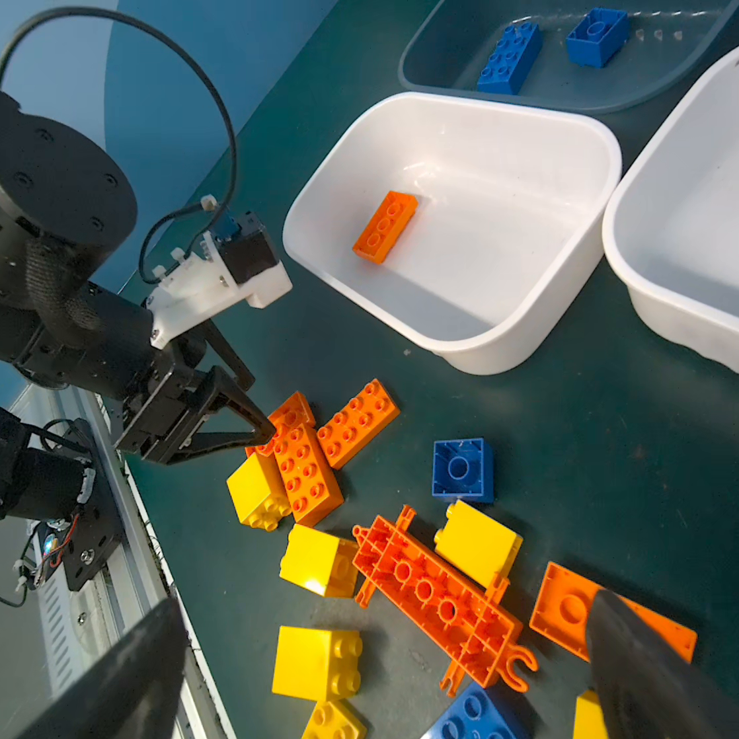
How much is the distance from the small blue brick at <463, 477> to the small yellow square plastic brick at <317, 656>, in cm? 12.6 cm.
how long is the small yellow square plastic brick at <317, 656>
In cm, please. 4.9 cm.
